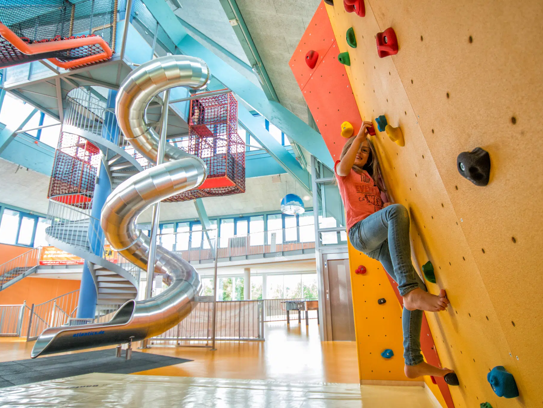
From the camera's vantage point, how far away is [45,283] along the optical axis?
15527 millimetres

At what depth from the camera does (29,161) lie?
13345 millimetres

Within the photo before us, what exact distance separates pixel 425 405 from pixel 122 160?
335 inches

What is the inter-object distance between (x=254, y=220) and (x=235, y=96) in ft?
32.4

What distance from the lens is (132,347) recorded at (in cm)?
663

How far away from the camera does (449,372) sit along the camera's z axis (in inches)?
62.7

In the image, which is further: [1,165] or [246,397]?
[1,165]

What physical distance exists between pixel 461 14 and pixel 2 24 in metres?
5.30

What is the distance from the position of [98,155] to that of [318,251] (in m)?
7.23

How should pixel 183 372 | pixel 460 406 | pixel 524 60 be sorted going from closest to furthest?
pixel 524 60
pixel 460 406
pixel 183 372

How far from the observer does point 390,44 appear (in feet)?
3.43

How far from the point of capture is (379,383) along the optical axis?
2768mm

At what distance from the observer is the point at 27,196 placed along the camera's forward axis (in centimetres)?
1535

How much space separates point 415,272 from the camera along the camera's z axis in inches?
55.6

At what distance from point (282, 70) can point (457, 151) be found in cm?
493

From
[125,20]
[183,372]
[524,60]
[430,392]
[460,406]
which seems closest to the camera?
[524,60]

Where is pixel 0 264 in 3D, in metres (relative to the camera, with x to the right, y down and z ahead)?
(-11.48, 2.58, 13.83)

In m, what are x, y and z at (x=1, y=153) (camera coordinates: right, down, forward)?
(-9.54, -1.77, 11.51)

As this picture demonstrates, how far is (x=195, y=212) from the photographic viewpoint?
18851 mm

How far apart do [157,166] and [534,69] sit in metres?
4.96

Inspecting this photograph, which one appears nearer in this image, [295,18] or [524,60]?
[524,60]

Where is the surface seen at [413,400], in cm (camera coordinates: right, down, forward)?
(100, 138, 228)
